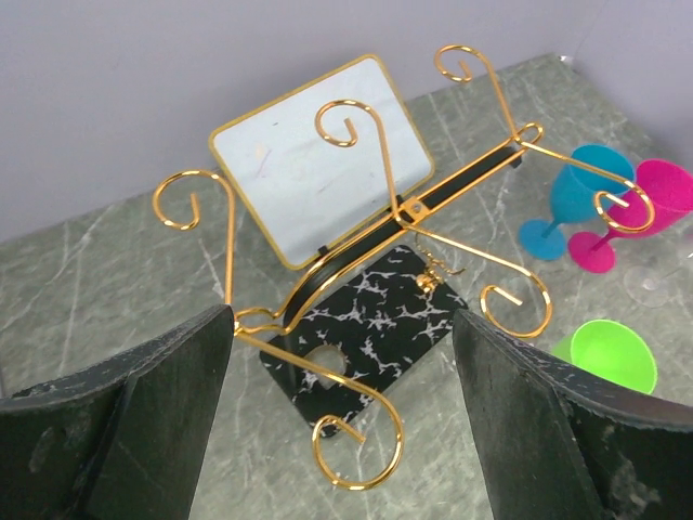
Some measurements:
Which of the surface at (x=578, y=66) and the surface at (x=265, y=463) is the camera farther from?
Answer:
surface at (x=578, y=66)
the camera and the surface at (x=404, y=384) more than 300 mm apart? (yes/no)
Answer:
Yes
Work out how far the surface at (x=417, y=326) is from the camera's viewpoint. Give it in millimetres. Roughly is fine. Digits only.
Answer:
562
